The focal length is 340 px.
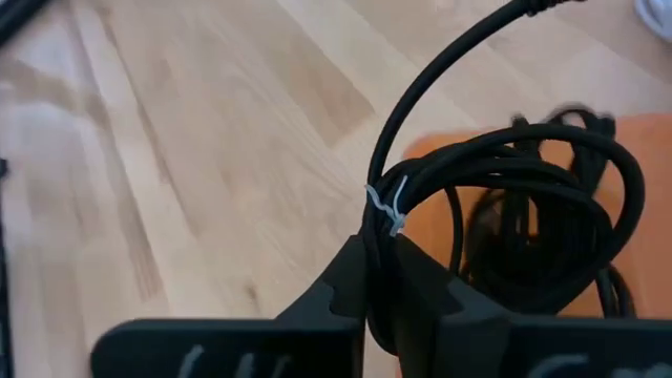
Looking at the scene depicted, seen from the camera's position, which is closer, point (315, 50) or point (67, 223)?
point (315, 50)

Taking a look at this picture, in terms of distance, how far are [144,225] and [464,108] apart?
29.1 centimetres

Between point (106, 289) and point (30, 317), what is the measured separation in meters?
0.099

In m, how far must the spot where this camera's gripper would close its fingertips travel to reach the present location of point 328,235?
0.137

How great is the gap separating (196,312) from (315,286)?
23.2 centimetres

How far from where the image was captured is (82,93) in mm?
413

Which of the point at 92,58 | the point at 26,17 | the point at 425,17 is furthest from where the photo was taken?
the point at 26,17

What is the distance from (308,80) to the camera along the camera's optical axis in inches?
11.63

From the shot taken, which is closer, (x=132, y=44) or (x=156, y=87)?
(x=156, y=87)

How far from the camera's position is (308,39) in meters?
0.310

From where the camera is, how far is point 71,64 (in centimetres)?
44.2

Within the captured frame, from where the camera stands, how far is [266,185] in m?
0.277

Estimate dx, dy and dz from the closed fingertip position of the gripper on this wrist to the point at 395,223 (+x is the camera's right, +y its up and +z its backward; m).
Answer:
(0.007, 0.008, 0.005)

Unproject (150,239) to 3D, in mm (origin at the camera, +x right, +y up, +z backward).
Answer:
(-168, -45, -303)

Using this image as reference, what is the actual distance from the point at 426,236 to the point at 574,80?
141mm

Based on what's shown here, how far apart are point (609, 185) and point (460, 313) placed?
0.189m

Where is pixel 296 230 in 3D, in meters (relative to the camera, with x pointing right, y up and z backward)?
(-0.030, -0.030, -0.254)

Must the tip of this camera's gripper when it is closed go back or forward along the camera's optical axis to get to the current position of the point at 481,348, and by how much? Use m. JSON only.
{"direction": "back", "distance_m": 0.067}

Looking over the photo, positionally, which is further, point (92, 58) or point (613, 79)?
point (92, 58)

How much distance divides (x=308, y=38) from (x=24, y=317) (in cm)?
38.7

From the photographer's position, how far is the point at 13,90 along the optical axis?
47.4cm

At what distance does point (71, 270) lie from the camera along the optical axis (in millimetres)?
327

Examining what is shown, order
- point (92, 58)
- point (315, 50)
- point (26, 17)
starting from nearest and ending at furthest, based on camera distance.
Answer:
point (315, 50), point (92, 58), point (26, 17)

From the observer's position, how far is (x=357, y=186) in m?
0.248

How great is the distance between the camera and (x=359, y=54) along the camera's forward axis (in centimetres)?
28.4

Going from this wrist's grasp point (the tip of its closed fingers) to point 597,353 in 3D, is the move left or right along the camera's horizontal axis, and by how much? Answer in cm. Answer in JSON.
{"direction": "right", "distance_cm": 1.6}

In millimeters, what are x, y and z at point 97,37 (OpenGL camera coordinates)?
(-316, 201, -441)
